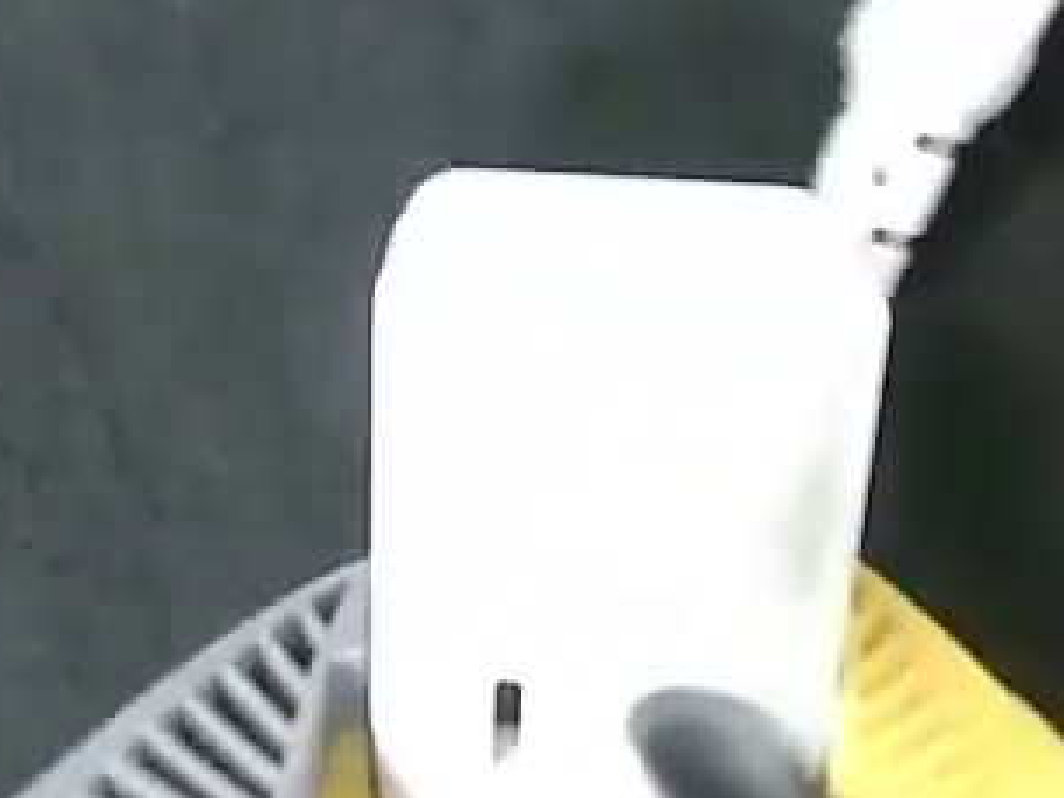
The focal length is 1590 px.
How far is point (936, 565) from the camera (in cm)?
11.8
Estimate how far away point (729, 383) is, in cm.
9.4
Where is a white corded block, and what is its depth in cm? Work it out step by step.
Position in the image: (621, 365)
Endpoints: (371, 561), (849, 586)
Size in the image = sqrt((849 - 371)^2 + (586 - 561)^2) = 479 px
True size ≈ 3.0 cm
Depth = focal length * true size / size in the image = 1590 * 3.0 / 479 = 10.0 cm
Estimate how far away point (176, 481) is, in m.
0.118
